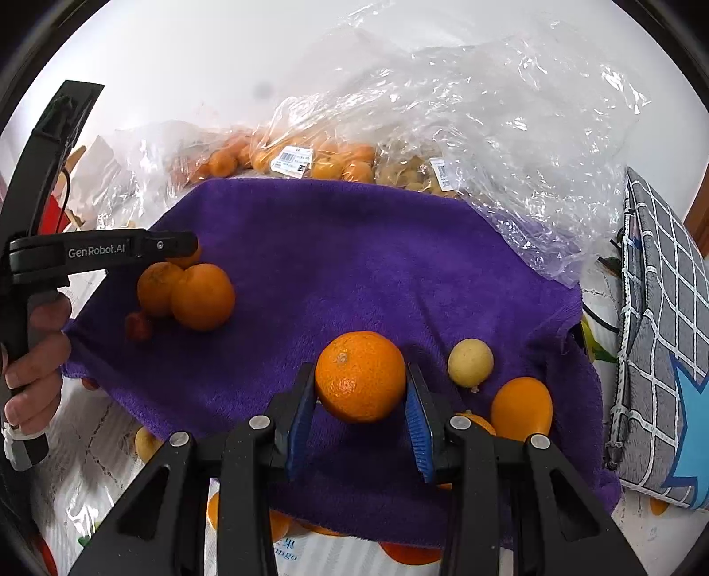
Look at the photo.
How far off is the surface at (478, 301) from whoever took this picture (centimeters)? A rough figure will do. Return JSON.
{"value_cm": 17}
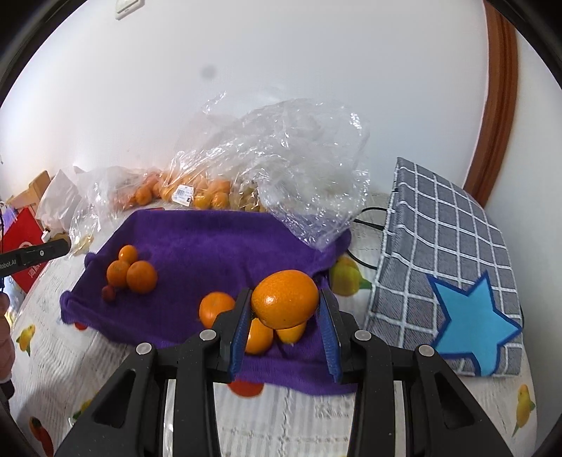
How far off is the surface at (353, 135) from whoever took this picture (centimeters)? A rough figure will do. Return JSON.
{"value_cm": 21}
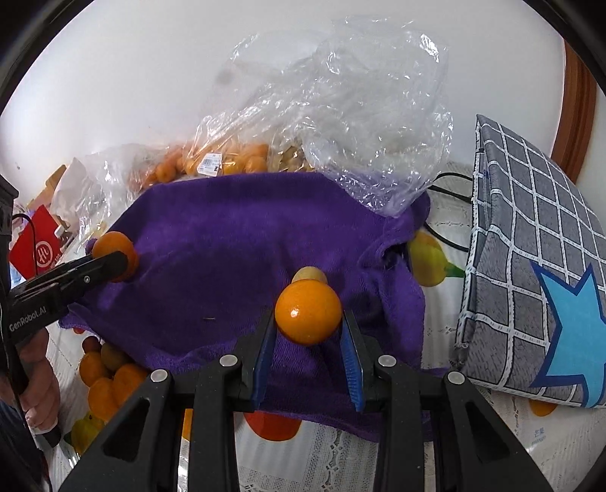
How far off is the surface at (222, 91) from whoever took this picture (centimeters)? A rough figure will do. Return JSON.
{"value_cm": 31}
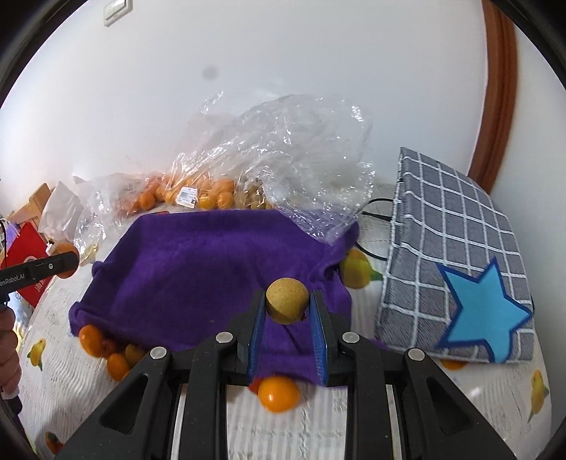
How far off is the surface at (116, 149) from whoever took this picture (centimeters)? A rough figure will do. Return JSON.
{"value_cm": 41}
